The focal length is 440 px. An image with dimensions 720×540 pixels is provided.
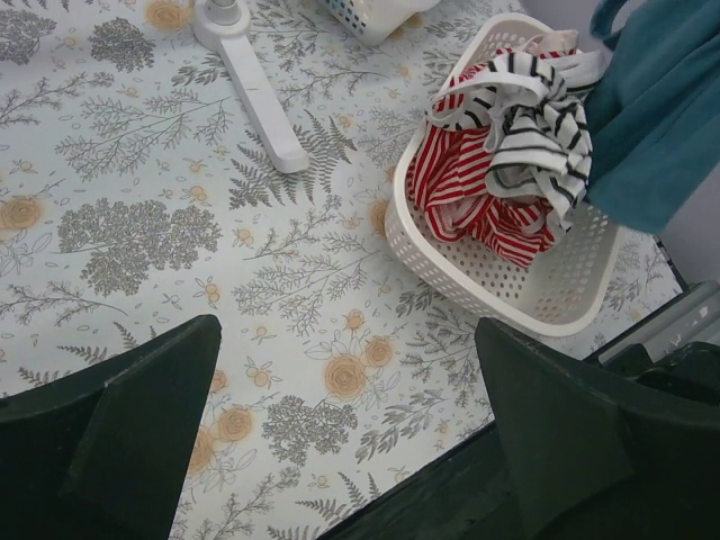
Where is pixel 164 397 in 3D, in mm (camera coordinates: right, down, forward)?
(-46, 30, 108)

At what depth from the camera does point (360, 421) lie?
0.41m

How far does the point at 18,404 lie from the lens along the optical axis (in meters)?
0.07

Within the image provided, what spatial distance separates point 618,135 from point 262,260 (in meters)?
0.32

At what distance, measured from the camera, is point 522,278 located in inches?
19.77

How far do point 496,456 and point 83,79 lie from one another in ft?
1.77

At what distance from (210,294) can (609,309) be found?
0.47m

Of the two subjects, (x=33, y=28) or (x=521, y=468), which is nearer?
(x=521, y=468)

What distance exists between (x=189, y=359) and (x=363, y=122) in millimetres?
427

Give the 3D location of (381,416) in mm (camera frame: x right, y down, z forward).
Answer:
(29, 134, 413)

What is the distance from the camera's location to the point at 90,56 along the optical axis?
417mm

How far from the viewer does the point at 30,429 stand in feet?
0.21

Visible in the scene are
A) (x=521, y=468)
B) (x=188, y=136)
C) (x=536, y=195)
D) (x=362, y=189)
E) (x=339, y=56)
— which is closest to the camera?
(x=521, y=468)

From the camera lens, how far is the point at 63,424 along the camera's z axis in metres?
0.07

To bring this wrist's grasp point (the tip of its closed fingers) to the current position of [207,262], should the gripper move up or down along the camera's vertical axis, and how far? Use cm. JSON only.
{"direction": "up", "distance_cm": 2.8}

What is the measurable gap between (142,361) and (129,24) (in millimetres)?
469

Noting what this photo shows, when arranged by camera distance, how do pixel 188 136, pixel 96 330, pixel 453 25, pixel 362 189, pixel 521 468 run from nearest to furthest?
pixel 521 468 → pixel 96 330 → pixel 188 136 → pixel 362 189 → pixel 453 25

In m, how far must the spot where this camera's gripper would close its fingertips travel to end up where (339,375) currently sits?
0.27

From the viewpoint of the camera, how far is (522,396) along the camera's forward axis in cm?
11.1

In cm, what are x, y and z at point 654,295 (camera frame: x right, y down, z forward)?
(40.0, 2.8, 57.5)

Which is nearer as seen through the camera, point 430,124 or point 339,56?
point 430,124

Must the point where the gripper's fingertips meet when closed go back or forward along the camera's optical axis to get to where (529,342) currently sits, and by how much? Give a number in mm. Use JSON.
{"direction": "back", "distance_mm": 32}

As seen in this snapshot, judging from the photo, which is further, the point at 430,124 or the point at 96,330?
the point at 430,124

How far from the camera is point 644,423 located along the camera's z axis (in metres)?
0.07

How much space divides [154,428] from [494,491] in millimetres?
415

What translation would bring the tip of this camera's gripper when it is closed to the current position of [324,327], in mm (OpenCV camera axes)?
(-24, 33, 270)

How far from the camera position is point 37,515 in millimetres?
67
